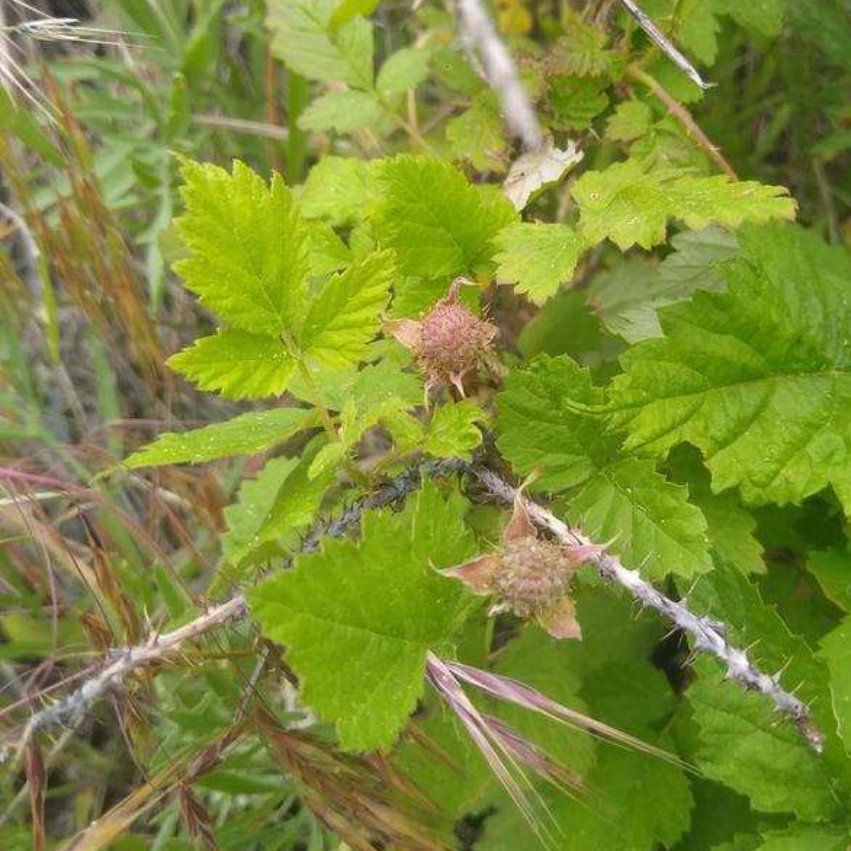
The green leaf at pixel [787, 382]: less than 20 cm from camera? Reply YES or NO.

NO

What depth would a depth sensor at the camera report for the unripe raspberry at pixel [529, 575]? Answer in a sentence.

The distance between the camera and the unripe raspberry at pixel [529, 575] comes out to 21.3 cm.

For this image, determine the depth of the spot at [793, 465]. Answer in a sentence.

From the lens, the spot at [793, 465] is about 26.3 cm away.

